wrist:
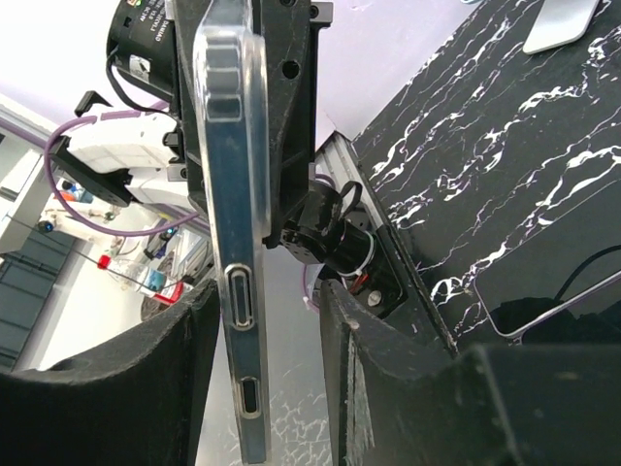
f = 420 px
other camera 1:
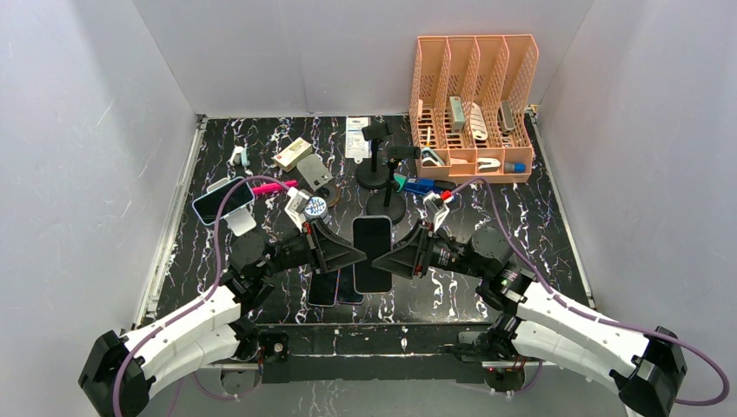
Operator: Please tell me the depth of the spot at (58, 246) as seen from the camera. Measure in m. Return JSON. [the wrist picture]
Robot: {"answer_m": 2.55}
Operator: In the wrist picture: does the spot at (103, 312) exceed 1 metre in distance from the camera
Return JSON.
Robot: {"answer": true}
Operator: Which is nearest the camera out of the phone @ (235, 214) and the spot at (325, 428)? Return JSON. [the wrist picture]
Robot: {"answer": "phone @ (235, 214)"}
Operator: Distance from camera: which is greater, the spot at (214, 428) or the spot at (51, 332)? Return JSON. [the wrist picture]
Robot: {"answer": "spot at (51, 332)"}
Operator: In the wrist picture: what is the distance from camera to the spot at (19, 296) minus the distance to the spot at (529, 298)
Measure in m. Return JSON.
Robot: {"answer_m": 1.83}
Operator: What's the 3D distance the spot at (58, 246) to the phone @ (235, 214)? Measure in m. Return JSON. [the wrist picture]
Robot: {"answer_m": 2.91}
